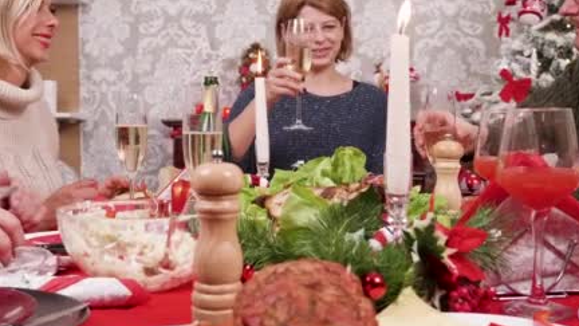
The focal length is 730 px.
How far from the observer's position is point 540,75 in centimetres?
468

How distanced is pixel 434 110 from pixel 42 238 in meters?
0.84

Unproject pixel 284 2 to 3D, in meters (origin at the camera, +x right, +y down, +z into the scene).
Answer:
(-0.02, -0.73, 3.29)

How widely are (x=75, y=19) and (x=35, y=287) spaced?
4635 millimetres

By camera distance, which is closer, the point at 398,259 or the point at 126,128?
the point at 398,259

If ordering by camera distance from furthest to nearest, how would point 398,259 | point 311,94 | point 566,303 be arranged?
point 311,94 > point 566,303 > point 398,259

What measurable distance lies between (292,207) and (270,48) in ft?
14.1

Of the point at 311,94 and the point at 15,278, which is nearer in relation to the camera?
the point at 15,278

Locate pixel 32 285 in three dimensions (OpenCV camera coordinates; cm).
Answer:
(-34, 16, 96)

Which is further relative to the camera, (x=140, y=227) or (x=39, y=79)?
(x=39, y=79)

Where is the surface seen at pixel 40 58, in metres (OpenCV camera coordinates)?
(-0.92, -0.39, 2.70)

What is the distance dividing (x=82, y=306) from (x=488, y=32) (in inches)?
192

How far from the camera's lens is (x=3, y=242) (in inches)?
42.0

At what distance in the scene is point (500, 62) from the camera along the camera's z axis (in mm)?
4788

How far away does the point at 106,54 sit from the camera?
531cm

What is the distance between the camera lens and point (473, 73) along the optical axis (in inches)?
208

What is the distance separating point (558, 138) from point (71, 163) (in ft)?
15.7

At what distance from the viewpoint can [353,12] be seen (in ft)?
17.3

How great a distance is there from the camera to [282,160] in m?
3.05

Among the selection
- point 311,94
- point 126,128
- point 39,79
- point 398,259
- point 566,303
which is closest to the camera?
point 398,259

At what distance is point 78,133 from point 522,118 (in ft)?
15.6

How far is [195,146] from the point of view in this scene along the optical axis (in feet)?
5.34

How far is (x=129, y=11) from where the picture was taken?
5.29 metres
